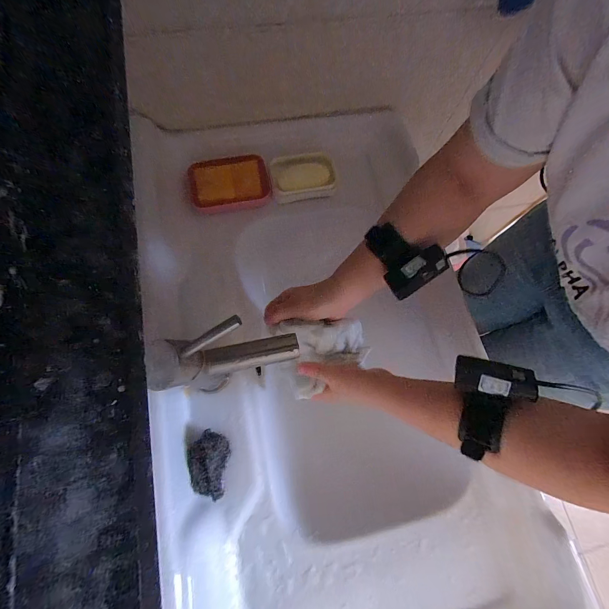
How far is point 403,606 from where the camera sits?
1.182 feet

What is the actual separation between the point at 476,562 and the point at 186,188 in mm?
671

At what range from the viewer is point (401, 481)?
407 millimetres

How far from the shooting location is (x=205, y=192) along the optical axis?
47.3cm

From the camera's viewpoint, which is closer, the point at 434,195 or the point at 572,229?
the point at 572,229

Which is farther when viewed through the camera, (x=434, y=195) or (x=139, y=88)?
(x=139, y=88)

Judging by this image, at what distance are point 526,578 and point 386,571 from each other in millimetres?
173

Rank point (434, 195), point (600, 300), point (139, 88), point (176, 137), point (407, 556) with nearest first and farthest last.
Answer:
point (600, 300) → point (434, 195) → point (407, 556) → point (139, 88) → point (176, 137)

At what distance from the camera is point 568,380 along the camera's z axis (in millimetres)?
448

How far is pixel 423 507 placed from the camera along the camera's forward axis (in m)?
0.393

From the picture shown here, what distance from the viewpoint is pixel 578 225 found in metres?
0.244

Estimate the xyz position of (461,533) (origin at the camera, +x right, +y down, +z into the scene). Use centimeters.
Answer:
(21.3, 30.9, 39.1)

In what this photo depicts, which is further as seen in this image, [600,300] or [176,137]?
[176,137]

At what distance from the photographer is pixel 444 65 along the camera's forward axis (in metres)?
0.503

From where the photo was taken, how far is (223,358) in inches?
12.31

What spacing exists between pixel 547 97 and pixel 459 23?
14.54 inches

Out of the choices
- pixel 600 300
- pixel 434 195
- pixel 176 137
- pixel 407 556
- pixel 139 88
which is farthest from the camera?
pixel 176 137

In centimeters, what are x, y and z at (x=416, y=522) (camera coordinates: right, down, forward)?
(15.3, 29.7, 39.3)

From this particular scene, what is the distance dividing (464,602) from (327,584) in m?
0.174

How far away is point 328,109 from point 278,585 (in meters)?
0.726

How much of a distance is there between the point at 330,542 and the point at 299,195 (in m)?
0.523

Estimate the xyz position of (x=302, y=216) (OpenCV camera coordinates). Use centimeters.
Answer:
(-0.3, -16.3, 53.5)

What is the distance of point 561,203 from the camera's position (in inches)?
10.04
